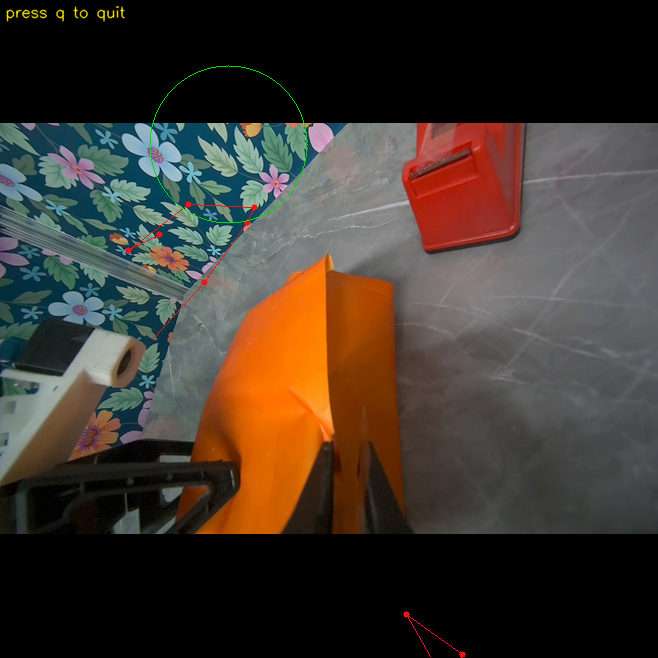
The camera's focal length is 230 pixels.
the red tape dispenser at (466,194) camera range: 0.128 m
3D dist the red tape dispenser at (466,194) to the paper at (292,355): 0.127 m
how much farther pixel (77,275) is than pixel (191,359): 0.102 m
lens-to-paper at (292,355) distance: 0.127 m
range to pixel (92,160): 0.414 m
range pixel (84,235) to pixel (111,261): 0.069 m
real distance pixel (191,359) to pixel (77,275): 0.399 m
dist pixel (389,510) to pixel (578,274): 0.144 m
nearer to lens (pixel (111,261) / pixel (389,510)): Pixel (389,510)
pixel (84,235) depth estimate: 0.541 m
